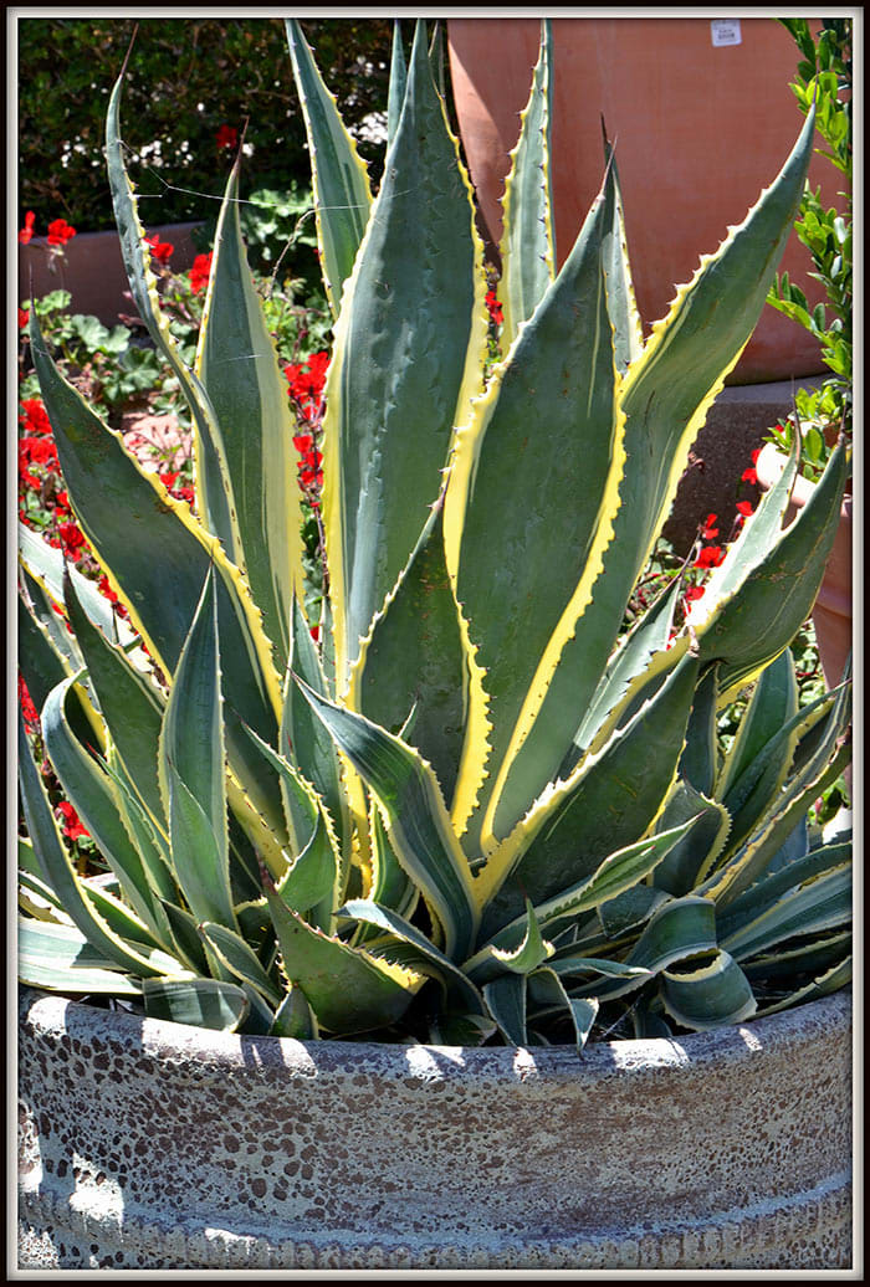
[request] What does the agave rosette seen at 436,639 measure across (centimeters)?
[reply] 97.5
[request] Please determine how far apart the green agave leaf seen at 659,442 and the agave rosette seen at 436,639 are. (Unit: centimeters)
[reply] 33.1
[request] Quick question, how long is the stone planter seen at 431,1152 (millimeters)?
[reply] 761
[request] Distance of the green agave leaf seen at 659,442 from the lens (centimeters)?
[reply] 218.2
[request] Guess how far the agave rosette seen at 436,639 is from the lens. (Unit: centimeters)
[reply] 202.3
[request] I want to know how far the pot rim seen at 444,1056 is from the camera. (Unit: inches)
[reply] 79.2
